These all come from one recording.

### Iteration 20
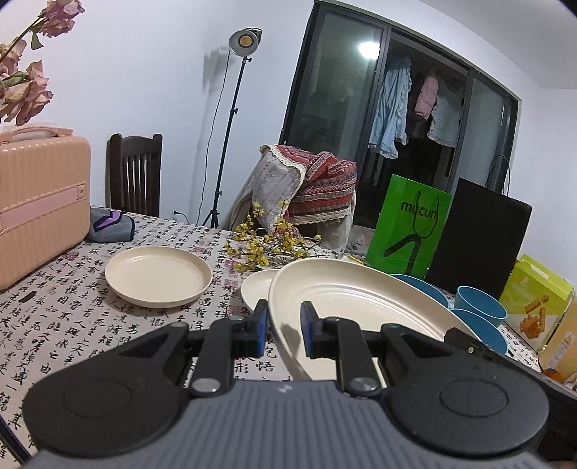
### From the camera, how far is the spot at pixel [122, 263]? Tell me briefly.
It's about 44.7 cm away.

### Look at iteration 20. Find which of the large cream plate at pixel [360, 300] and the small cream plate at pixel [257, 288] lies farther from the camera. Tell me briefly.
It's the small cream plate.

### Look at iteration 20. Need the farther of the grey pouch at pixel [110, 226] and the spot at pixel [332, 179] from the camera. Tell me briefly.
My answer is the spot at pixel [332, 179].


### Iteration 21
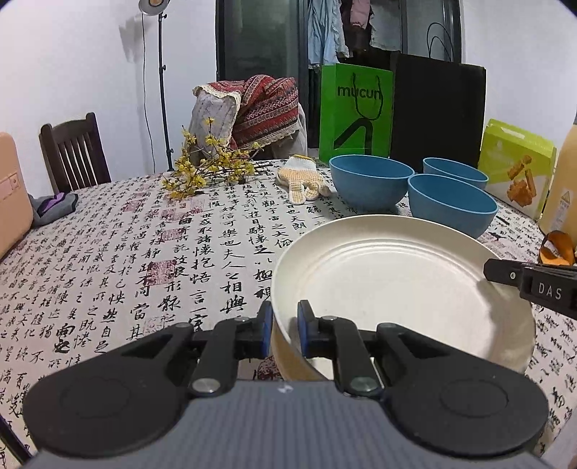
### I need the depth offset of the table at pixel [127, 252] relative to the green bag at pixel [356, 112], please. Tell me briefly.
Around -26.7 cm, I think.

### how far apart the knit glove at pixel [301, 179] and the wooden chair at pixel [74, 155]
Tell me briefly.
91.4 cm or so.

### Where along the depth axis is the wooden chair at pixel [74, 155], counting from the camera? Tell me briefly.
The depth is 77.3 cm.


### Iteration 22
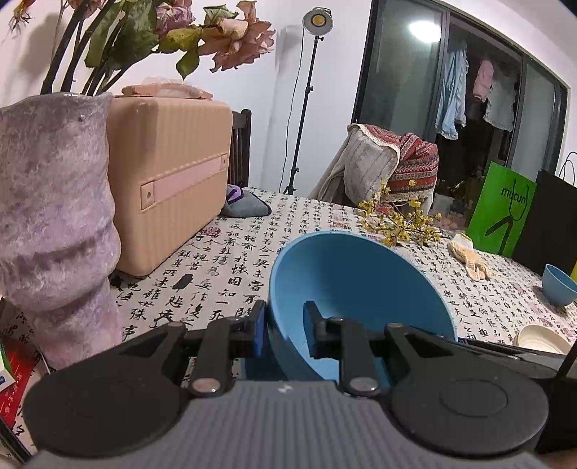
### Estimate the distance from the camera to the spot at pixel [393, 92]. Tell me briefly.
179.5 cm or so.

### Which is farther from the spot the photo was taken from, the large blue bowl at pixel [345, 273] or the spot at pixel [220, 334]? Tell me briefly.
Looks like the large blue bowl at pixel [345, 273].

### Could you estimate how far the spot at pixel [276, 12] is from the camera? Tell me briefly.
About 117.2 cm from the camera.

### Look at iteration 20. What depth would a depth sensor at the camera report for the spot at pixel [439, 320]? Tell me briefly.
Depth: 21.9 cm.

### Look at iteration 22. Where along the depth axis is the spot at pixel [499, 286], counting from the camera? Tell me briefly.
Looks like 48.7 cm.

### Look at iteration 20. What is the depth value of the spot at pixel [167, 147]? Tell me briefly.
Roughly 131.5 cm.

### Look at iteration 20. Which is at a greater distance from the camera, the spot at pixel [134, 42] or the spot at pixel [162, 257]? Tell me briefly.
My answer is the spot at pixel [134, 42].

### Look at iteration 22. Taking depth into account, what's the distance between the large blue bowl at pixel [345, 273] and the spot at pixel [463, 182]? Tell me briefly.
I'd say 419.7 cm.

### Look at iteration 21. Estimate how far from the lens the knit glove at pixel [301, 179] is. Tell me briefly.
The knit glove at pixel [301, 179] sits about 53.1 cm away.

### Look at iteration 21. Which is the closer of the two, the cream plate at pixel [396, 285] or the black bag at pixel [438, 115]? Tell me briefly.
The nearer one is the cream plate.

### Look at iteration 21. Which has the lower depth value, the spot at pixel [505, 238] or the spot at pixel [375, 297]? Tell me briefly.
I'd say the spot at pixel [375, 297].

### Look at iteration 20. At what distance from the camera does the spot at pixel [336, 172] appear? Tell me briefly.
Roughly 122.3 cm.

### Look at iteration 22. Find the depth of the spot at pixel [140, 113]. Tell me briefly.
It's about 23.6 cm away.

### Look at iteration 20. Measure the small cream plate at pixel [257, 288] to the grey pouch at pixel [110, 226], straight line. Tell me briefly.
Looks like 41.5 cm.

